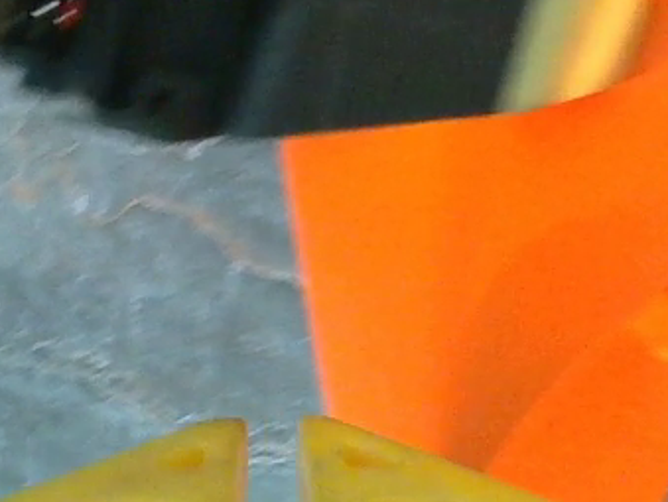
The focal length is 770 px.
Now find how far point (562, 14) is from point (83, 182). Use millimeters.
~138 mm
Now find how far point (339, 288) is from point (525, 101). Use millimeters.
~62 mm
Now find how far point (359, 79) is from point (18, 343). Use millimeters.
~149 mm
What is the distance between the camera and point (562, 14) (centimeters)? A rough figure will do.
~10 cm
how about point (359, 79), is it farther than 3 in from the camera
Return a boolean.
True
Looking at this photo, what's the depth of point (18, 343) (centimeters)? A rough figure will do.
~20 cm
